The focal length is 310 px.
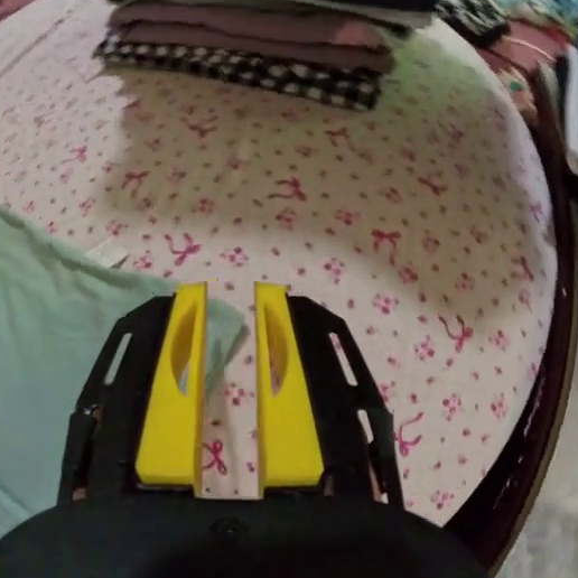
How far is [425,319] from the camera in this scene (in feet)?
0.77

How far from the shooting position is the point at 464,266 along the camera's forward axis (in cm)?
25.3

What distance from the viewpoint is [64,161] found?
0.858ft

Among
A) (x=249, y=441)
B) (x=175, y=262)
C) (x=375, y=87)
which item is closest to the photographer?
(x=249, y=441)

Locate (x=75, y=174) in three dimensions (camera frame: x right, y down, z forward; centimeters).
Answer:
(-21.2, -12.0, 25.7)

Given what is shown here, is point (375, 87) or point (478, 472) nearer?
point (478, 472)

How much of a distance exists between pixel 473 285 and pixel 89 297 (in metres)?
0.32

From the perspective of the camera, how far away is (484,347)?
0.23 meters

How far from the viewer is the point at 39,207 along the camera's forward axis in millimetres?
242

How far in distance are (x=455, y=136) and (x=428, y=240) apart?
0.482 feet

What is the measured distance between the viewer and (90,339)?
20.9 cm

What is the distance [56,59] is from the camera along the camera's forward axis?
0.33 meters

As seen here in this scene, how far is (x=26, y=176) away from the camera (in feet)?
0.83

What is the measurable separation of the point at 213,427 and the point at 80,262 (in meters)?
0.18

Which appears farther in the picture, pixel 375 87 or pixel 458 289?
pixel 375 87

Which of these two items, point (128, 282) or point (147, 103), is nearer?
point (128, 282)

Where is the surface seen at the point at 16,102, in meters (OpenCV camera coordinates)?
(-0.386, -0.285, 0.296)

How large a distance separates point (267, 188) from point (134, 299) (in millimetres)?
144

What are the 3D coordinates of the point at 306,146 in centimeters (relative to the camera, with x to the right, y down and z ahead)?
(2.0, -13.3, 28.0)

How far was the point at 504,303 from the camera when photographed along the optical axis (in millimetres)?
247

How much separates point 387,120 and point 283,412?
1.063 feet

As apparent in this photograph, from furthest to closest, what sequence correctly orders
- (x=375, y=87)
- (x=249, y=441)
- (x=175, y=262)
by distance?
1. (x=375, y=87)
2. (x=175, y=262)
3. (x=249, y=441)
